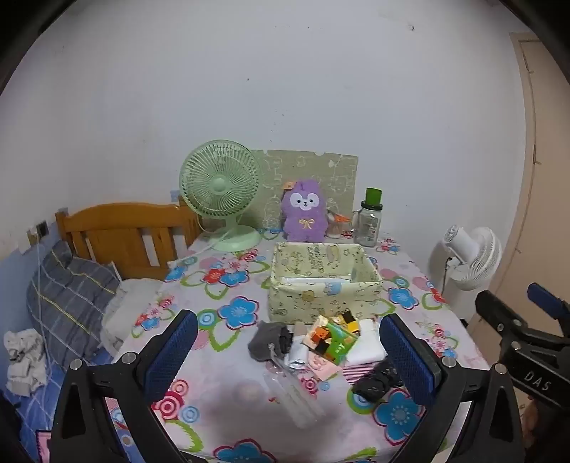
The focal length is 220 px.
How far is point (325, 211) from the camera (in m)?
0.782
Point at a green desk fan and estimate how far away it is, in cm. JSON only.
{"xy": [220, 174], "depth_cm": 50.3}
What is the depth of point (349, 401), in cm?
25.3
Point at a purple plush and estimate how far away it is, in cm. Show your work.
Location: (303, 204)
Opposite edges: (283, 213), (325, 209)
Size in the image = sqrt((325 - 283)**2 + (213 - 209)**2) = 42 px
Real size ~ 13.7 cm
Distance = focal length * real size / size in the image = 220 * 13.7 / 42 = 71.8 cm
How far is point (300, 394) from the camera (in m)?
0.269
